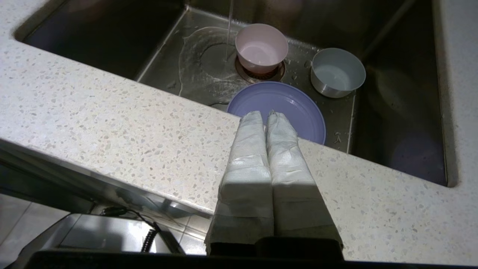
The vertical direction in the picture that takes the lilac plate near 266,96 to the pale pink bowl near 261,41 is up.
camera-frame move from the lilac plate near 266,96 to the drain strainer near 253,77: 2.6 cm left, 5.2 cm up and 4.9 cm forward
